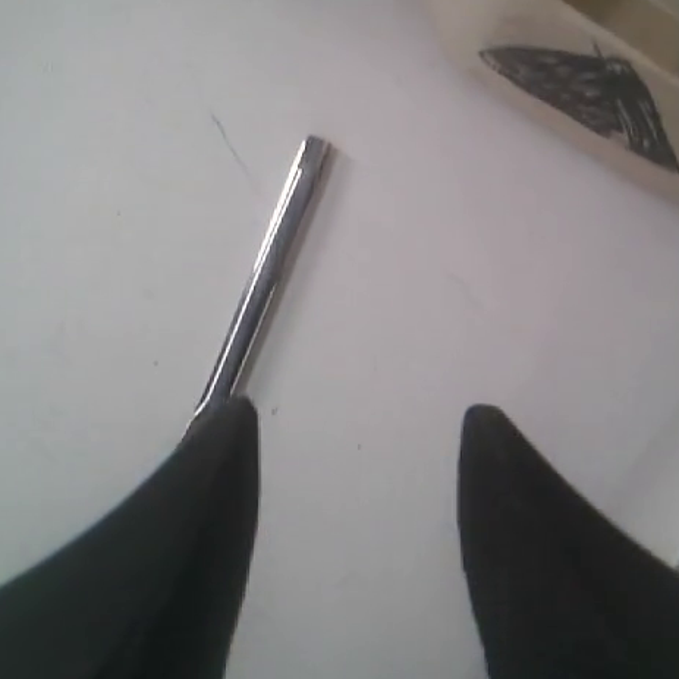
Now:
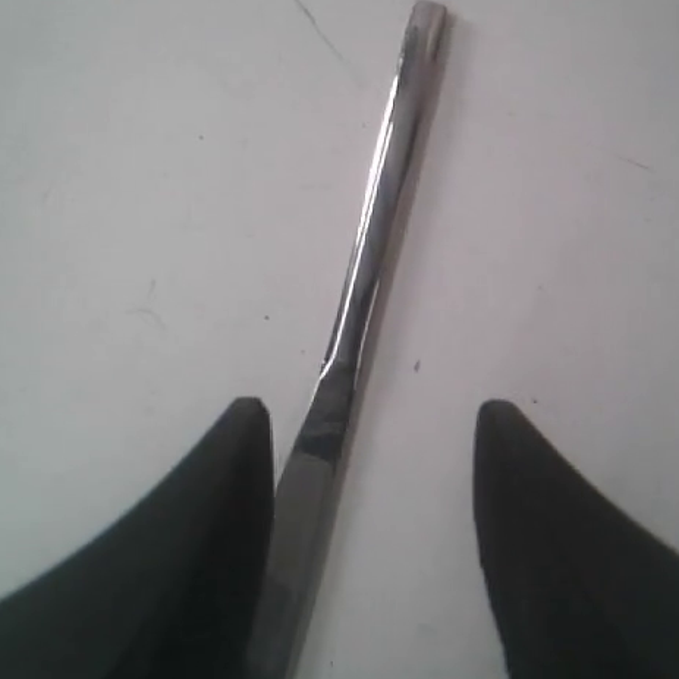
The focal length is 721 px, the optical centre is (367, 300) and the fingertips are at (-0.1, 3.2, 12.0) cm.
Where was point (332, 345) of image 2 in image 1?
[208, 388]
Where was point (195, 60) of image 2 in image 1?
[121, 153]
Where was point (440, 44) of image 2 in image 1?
[322, 171]
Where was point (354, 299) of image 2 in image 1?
[232, 355]
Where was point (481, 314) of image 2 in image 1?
[334, 376]
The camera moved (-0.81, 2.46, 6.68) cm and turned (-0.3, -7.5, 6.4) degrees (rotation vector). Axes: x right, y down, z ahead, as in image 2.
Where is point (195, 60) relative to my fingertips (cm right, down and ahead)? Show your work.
In image 1: (121, 153)
Lens distortion: small
Corrected for the turn = (121, 153) rotated by (0.3, 7.5, -6.4) degrees = (208, 177)
Disparity in y = 177 − 60 = 117 px
Pixels from centre = 177 − 300 = -123 px
Depth = (focal length × move down − pixels from centre × move ahead) ÷ disparity = (721 × 2.46 − (-123) × 6.68) ÷ 117 = (1773.66 − (-821.64)) ÷ 117 = 2595.3 ÷ 117 = 22.2 cm
Right of the camera = (x − centre x) × depth ÷ focal length = (195 − 367) × 22.2 ÷ 721 = -5.3 cm
Down from the camera = (y − centre y) × depth ÷ focal length = (60 − 300) × 22.2 ÷ 721 = -7.4 cm
Offset = (right, down, depth) − fingertips = (-5.3, -7.4, 22.2) − (-0.1, 3.2, 12.0) = (-5.2, -10.6, 10.2) cm
Between the fingers? no
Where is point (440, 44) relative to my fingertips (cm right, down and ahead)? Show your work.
In image 1: (322, 171)
Lens distortion: small
Corrected for the turn = (322, 171) rotated by (0.3, 7.5, -6.4) degrees = (402, 168)
Disparity in y = 168 − 44 = 124 px
Pixels from centre = 168 − 300 = -132 px
Depth = (focal length × move down − pixels from centre × move ahead) ÷ disparity = (721 × 2.46 − (-132) × 6.68) ÷ 124 = (1773.66 − (-881.76)) ÷ 124 = 2655.42 ÷ 124 = 21.4 cm
Right of the camera = (x − centre x) × depth ÷ focal length = (440 − 367) × 21.4 ÷ 721 = 2.2 cm
Down from the camera = (y − centre y) × depth ÷ focal length = (44 − 300) × 21.4 ÷ 721 = -7.6 cm
Offset = (right, down, depth) − fingertips = (2.2, -7.6, 21.4) − (-0.1, 3.2, 12.0) = (2.3, -10.8, 9.4) cm
Between the fingers? no
